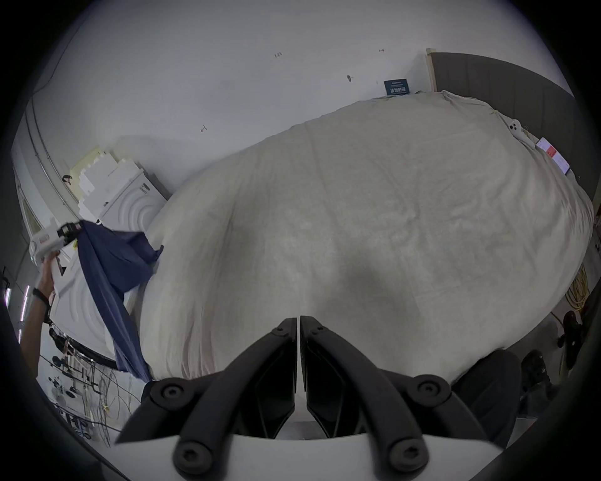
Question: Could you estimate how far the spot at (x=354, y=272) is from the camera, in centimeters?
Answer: 24.0 centimeters

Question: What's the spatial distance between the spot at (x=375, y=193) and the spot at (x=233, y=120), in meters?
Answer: 1.076 meters

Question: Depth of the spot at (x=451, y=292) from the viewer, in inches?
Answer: 6.5 inches

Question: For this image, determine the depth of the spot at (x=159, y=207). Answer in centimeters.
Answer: 108.7 centimeters

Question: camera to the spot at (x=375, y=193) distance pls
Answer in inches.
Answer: 12.4 inches

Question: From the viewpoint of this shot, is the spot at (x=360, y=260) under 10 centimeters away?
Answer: no

